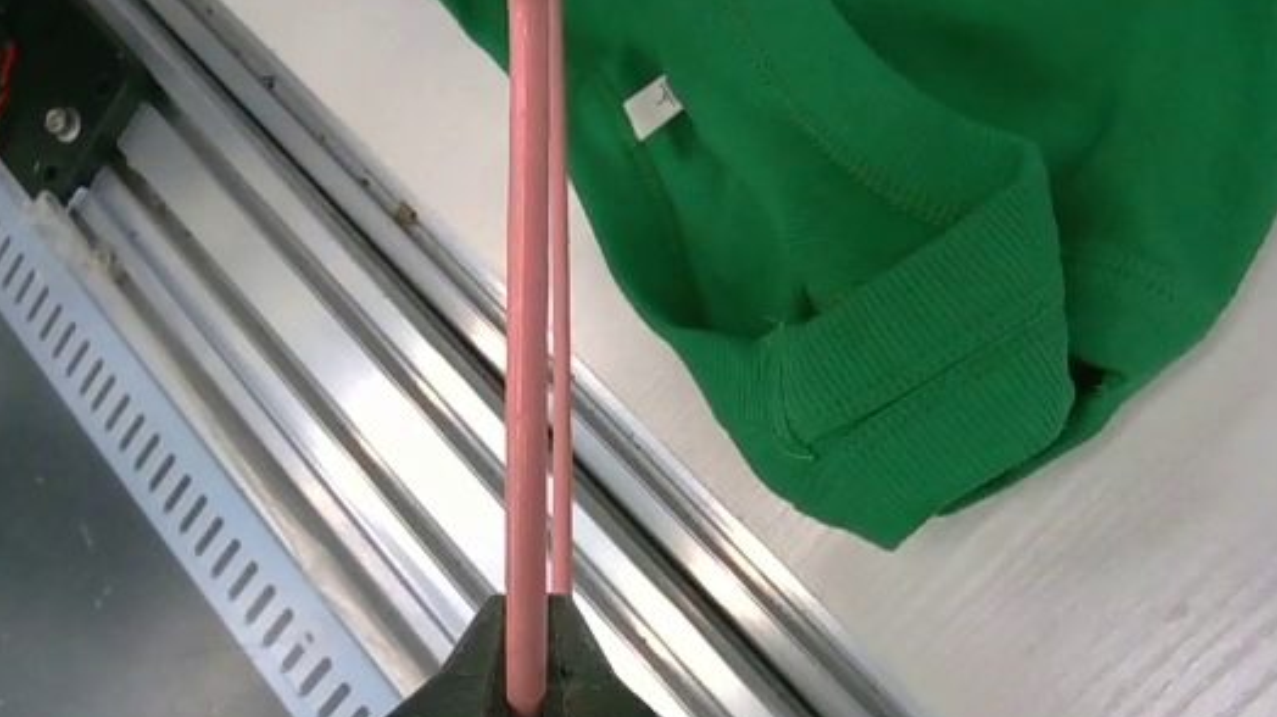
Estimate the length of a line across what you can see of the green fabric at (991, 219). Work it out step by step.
Physical size ~ 14.9 cm
Opposite edges: (593, 219), (1270, 219)
Size in pixels = 1270 - 593 = 677 px
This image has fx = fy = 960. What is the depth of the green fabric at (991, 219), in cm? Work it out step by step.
Depth = focal length * physical size / size in pixels = 960 * 14.9 / 677 = 21.1 cm
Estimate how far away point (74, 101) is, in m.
0.364
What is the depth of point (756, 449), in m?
0.215
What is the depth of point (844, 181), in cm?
21.2
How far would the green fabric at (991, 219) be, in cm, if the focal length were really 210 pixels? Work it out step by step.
Depth = focal length * physical size / size in pixels = 210 * 14.9 / 677 = 4.6 cm
